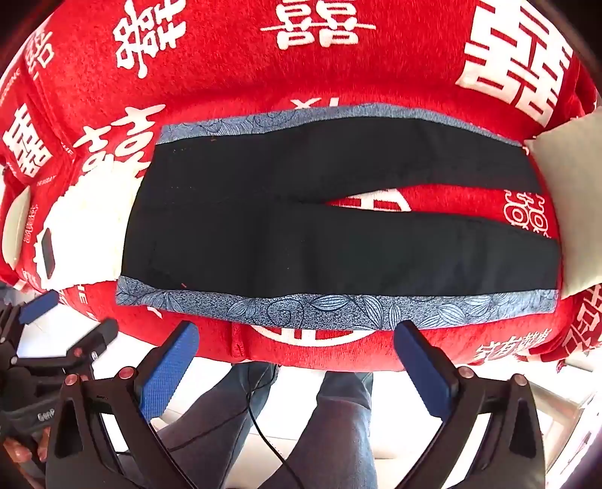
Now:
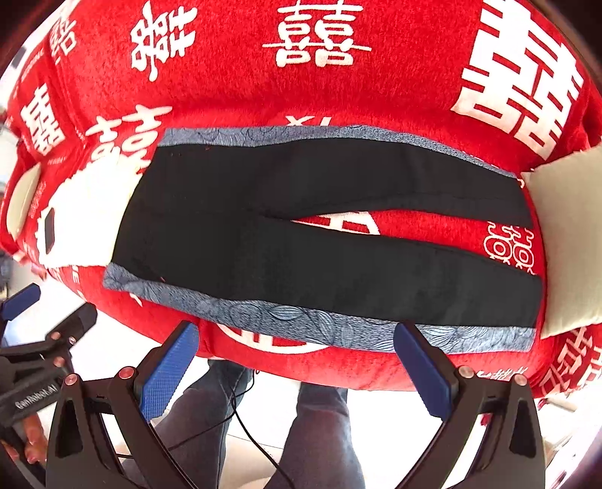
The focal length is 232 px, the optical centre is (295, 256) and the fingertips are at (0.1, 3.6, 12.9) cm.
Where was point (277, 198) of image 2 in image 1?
[300, 183]
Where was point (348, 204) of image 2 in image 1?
[370, 182]
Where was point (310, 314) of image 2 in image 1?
[356, 301]
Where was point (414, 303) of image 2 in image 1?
[453, 276]
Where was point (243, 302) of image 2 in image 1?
[282, 298]
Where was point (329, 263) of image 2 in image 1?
[368, 245]
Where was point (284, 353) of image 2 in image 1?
[329, 345]
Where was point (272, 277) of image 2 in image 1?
[307, 266]
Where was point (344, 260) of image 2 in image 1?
[383, 239]
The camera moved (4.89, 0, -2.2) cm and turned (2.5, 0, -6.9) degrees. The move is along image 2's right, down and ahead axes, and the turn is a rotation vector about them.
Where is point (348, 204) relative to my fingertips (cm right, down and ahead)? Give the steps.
In image 1: (370, 182)
Lens distortion: too large to triangulate
Depth by eye ≈ 33.9 cm
Right of the camera ≈ 7.9 cm
Down from the camera ≈ -7.9 cm
Offset = (right, down, depth) - fingertips = (7.9, -7.9, 33.9) - (0.1, 3.6, 12.9) = (7.8, -11.5, 21.0) cm
Between the fingers? no
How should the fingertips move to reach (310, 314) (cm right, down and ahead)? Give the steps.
In image 1: (356, 301)
Lens distortion: small
Corrected for the turn = (356, 301) rotated by (-2.5, 0, 6.9) degrees = (350, 319)
Parallax in x = 350 - 310 = 40 px
Pixels from centre = 350 - 295 = 55 px
Depth = (focal length · move right - pixels from centre · move ahead) / parallax = (232 · 4.89 - 55 · (-2.2)) / 40 = (1134.48 - (-121)) / 40 = 1255.48 / 40 = 31.4 cm
Right of the camera ≈ 2.0 cm
Down from the camera ≈ 8.1 cm
Offset = (right, down, depth) - fingertips = (2.0, 8.1, 31.4) - (0.1, 3.6, 12.9) = (1.9, 4.5, 18.5) cm
Between the fingers? no
